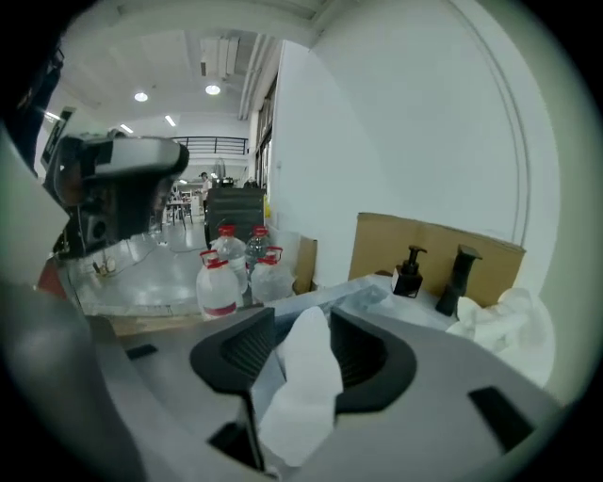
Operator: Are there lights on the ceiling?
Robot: Yes, there are.
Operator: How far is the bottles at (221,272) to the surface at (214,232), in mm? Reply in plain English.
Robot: About 521 mm apart.
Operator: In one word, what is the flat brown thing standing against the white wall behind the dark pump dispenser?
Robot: Cardboard
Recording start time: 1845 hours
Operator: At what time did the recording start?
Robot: The recording started at 1845 hours.
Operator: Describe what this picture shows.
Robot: A fisheye view shows a gripper with black fingers around something white, with containers and a piece of cardboard by a white wall and a large room in the background.
